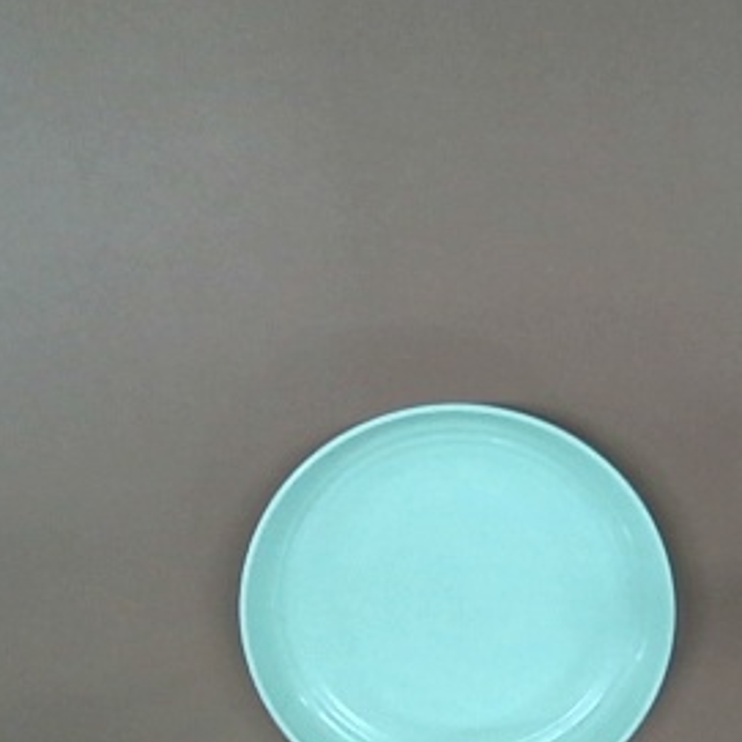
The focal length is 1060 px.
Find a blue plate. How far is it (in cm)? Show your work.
Pixel: (461, 614)
Edges: (242, 610), (674, 610)
Size in pixels = 674 - 242 = 432 px
Actual size ~ 19.8 cm
Depth = focal length * actual size / size in pixels = 1060 * 19.8 / 432 = 48.6 cm
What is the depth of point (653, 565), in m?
0.484
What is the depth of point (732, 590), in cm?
50.5
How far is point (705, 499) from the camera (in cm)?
49.4
